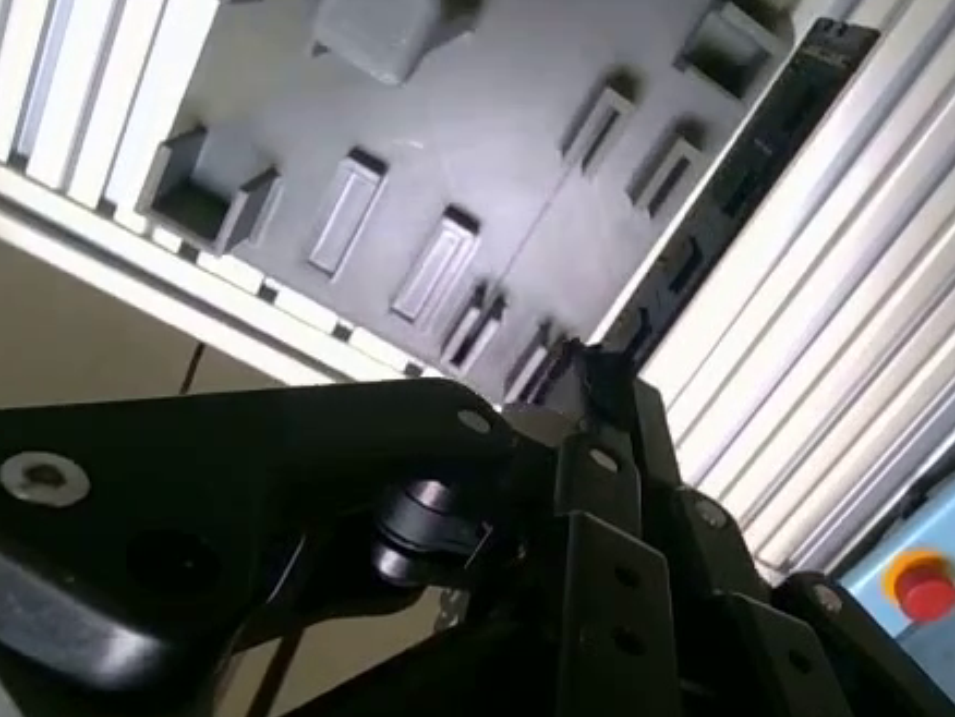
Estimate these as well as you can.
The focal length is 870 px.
Operator: What's the grasp width for the red button at (925, 593)? (in inches) Answer in JSON.
Robot: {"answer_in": 1.1}
Operator: How far does the camera sit from the red button at (925, 593)? (in inches) Answer in JSON.
Robot: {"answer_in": 16.9}
Operator: How far off is the grey moulded fixture tray at (489, 107) from whoever took this picture? (in inches) Answer in JSON.
Robot: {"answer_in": 14.5}
